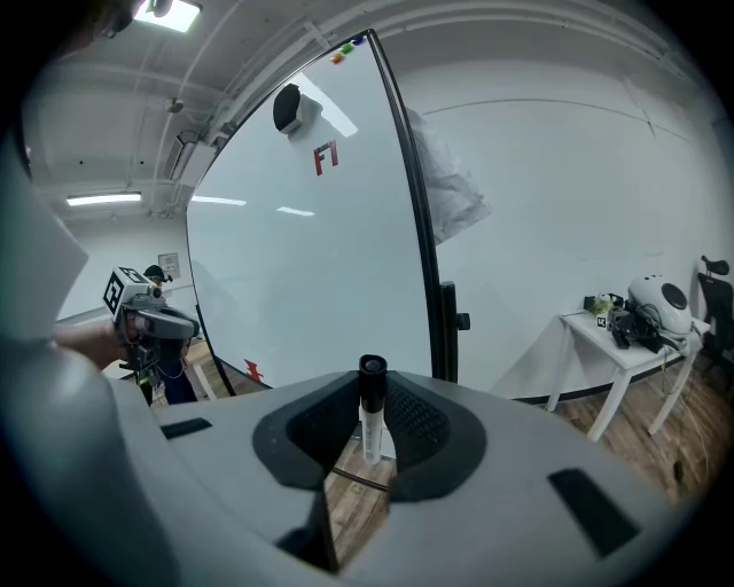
- For this image, determine the depth of the spot at pixel (360, 291). Use a full sentence.
- From where the picture was taken, the spot at pixel (360, 291) is about 288 mm away.
- Estimate depth: the spot at pixel (256, 167). Use a full sentence.
- The camera sees the spot at pixel (256, 167) at a depth of 338 mm.
- depth check: the spot at pixel (280, 190) beyond the spot at pixel (437, 187)?
- yes
- Would you say the spot at pixel (242, 264) is behind the spot at pixel (499, 228), depth-wise, from the camera's view?
- yes
- Please tell me the depth of the spot at pixel (270, 297) as seen from the camera. Use a full sentence.
- The distance between the lens and the spot at pixel (270, 297) is 396 mm.
- Give an estimate of the distance between the spot at pixel (360, 291) and the spot at pixel (437, 187). Use a full sentence.
- The spot at pixel (360, 291) and the spot at pixel (437, 187) sit about 204 mm from each other.
- I'd like to know the distance between the spot at pixel (270, 297) and the spot at pixel (280, 190). Use a full sentence.
- In the real scene, the spot at pixel (270, 297) and the spot at pixel (280, 190) are separated by 251 mm, point to point.
- how far between the spot at pixel (499, 228) and the spot at pixel (242, 264)
Use a full sentence.
- As the crow flies, the spot at pixel (499, 228) to the spot at pixel (242, 264) is 664 mm.
